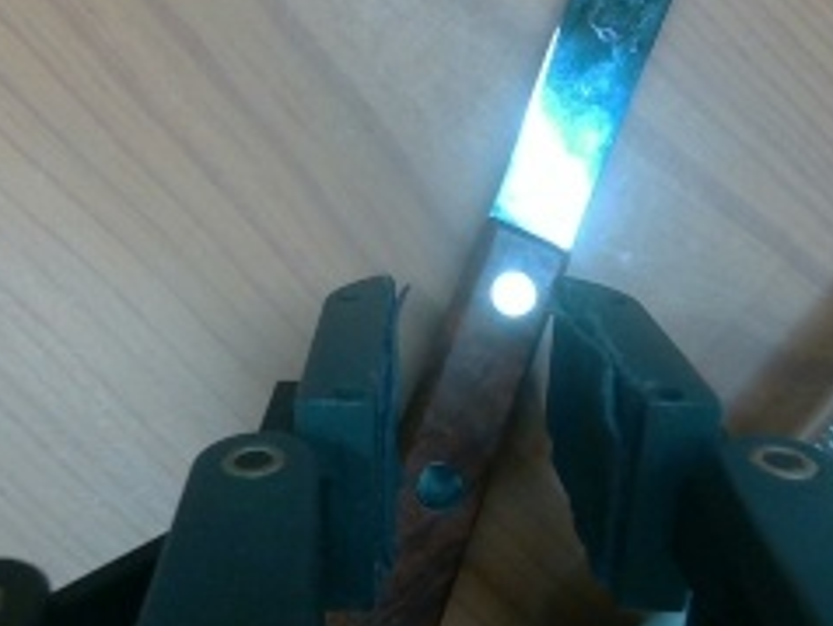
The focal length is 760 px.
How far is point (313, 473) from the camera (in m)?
0.067
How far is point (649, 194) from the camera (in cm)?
11.6
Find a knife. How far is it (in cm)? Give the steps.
Pixel: (456, 421)
Endpoints: (455, 300), (540, 332)
Apparent span = sqrt((540 - 455)**2 + (332 - 300)**2) = 91 px
Actual span ~ 1.1 cm
Depth = focal length * actual span / apparent span = 760 * 1.1 / 91 = 9.2 cm
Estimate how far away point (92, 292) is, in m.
0.110
